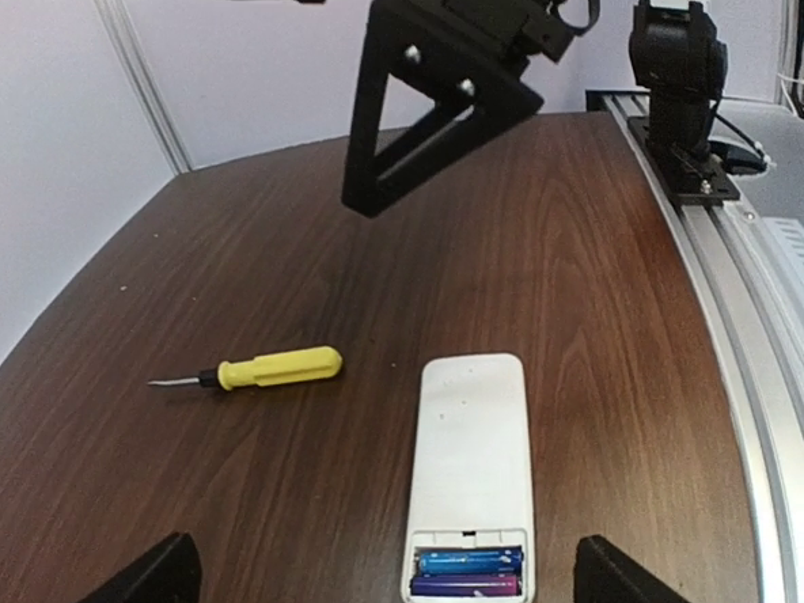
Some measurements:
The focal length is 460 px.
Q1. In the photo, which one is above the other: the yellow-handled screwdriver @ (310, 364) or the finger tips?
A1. In the photo, the yellow-handled screwdriver @ (310, 364) is above the finger tips.

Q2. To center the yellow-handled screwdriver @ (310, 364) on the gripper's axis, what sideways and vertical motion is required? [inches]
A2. It's 1.8 inches to the left and 1.8 inches down in the gripper's frame.

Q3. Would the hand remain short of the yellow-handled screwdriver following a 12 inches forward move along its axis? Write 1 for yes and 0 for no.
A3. 0

